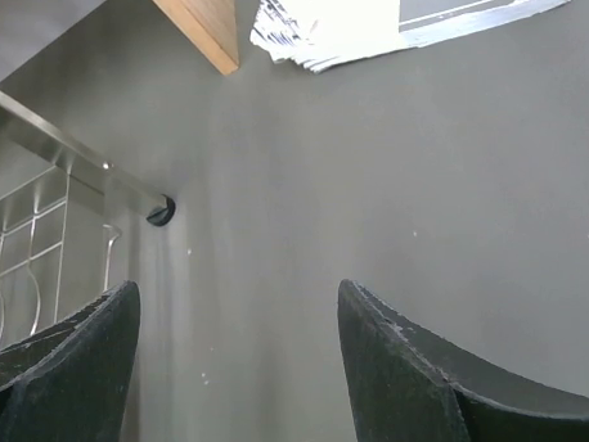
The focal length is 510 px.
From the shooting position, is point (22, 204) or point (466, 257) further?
point (22, 204)

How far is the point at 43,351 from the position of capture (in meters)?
0.087

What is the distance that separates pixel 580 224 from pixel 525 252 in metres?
0.025

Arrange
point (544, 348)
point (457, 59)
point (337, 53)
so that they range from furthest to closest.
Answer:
point (337, 53)
point (457, 59)
point (544, 348)

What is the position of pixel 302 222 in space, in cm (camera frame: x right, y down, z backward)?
(0.4, 0.1, -29.6)

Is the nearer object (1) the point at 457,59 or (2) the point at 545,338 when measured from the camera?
(2) the point at 545,338

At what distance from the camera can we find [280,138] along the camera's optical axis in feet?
1.093

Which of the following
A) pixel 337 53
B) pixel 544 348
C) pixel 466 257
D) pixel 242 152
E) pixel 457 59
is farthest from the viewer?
pixel 242 152

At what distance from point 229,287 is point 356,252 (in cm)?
8.2

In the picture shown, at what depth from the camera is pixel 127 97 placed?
44.9 cm

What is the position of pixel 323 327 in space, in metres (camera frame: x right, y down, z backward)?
(0.015, 0.055, -0.262)

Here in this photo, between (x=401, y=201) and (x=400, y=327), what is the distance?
171 mm

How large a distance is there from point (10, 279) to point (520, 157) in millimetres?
399

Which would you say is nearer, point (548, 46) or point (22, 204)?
point (548, 46)

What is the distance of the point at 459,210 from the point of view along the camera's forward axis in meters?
0.254

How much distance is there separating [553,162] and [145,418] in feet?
0.845

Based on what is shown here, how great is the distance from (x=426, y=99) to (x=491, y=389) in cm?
23.8

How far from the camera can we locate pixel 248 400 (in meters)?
0.266

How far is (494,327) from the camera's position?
0.224 m

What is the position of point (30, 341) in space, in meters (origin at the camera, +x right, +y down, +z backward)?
(-0.051, 0.023, -0.093)

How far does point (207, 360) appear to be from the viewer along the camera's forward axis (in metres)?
0.288

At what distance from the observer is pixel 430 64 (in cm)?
29.9

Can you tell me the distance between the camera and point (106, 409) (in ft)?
0.356
